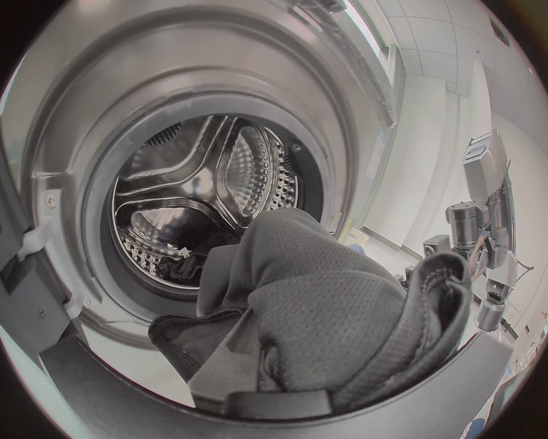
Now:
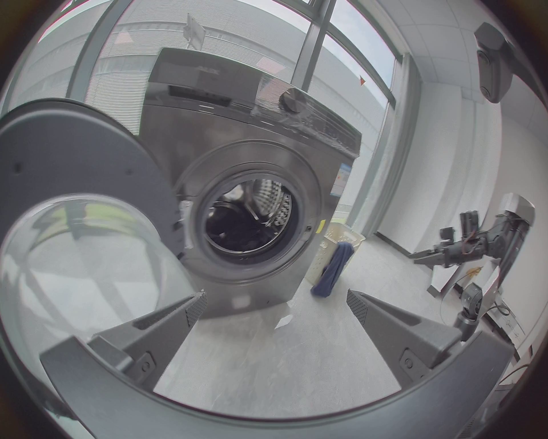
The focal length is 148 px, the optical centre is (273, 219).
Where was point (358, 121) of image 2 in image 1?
hidden
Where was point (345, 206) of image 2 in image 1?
hidden
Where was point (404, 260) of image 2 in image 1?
[393, 253]
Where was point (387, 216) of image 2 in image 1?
[372, 210]
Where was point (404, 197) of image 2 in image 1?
[390, 189]
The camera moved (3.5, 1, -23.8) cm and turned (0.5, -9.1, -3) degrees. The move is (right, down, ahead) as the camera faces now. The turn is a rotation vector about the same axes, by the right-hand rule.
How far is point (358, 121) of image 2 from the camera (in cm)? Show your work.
Match in image 1: hidden, so can't triangulate
Depth ≈ 132.2 cm
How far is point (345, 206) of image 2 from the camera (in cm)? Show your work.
Match in image 1: hidden, so can't triangulate
Depth ≈ 193.6 cm
